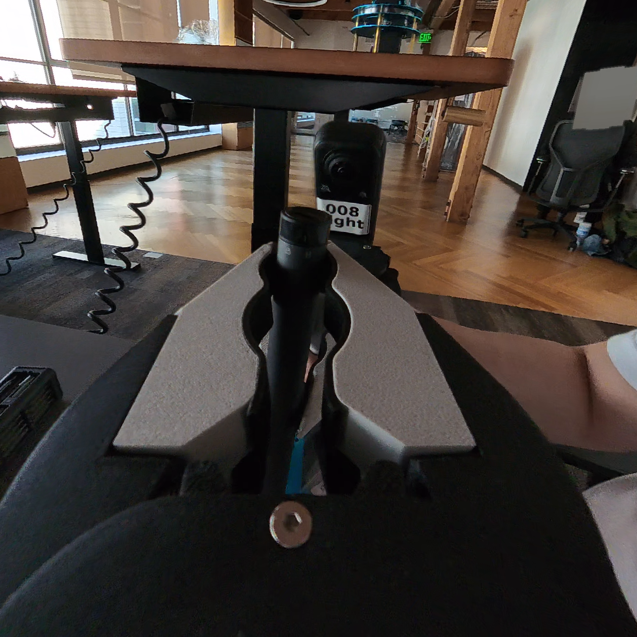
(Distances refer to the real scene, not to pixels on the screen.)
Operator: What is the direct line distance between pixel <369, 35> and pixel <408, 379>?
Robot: 72.9 centimetres
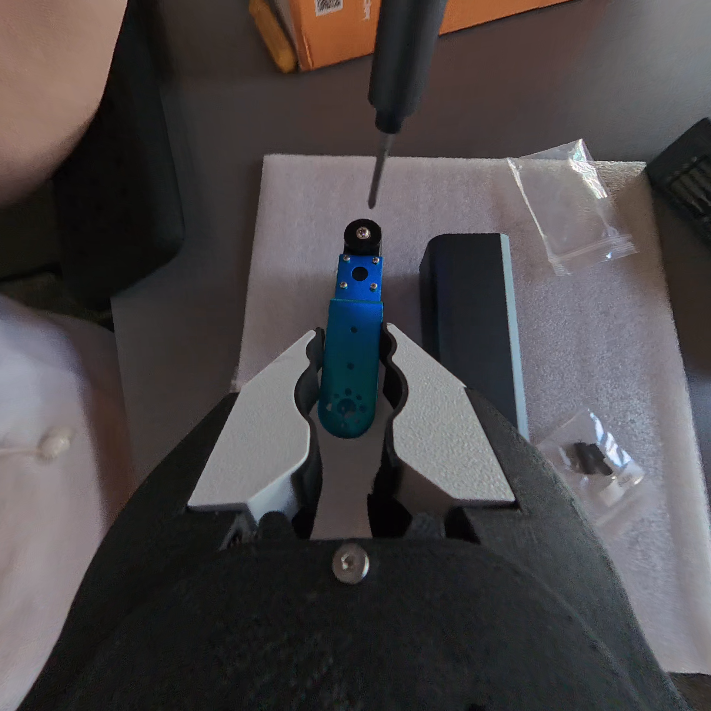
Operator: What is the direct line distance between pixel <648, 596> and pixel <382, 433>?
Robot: 16.8 centimetres
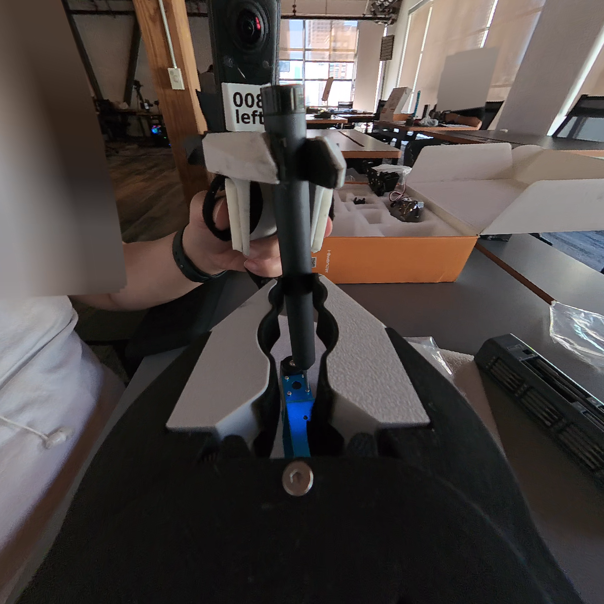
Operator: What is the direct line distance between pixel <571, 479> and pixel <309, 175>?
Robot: 31.3 centimetres
